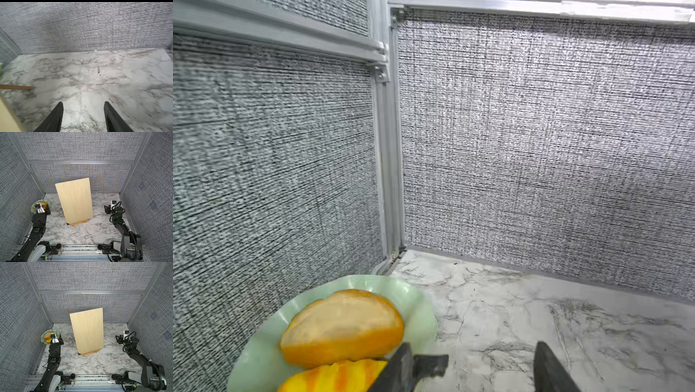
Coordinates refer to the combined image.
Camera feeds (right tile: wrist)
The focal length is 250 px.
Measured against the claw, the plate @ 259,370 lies left.
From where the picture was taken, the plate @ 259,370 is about 28.3 centimetres away.
